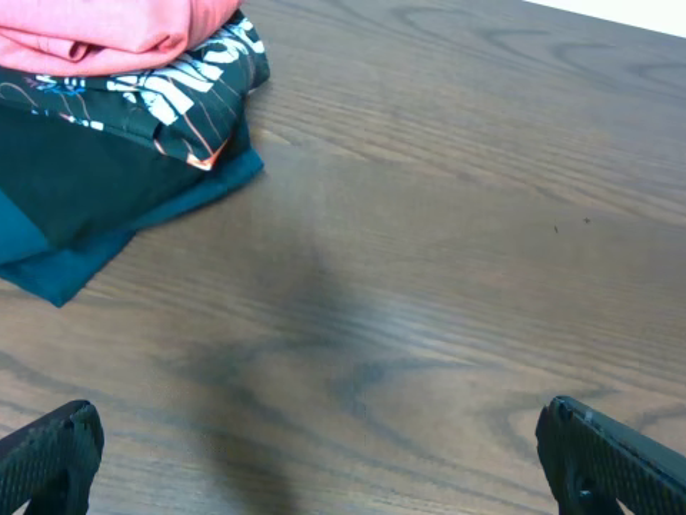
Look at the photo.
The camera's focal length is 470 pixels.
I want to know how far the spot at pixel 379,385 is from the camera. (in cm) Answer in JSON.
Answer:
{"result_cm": 32.9}
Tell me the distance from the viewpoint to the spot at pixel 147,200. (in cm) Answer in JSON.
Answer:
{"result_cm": 30.4}
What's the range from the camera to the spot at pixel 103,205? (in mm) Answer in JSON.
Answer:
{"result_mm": 290}
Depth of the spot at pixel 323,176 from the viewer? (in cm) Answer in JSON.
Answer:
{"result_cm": 41.4}
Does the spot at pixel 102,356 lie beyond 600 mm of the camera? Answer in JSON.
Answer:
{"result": false}
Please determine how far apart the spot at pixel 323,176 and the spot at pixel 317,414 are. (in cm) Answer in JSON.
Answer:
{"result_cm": 20.5}
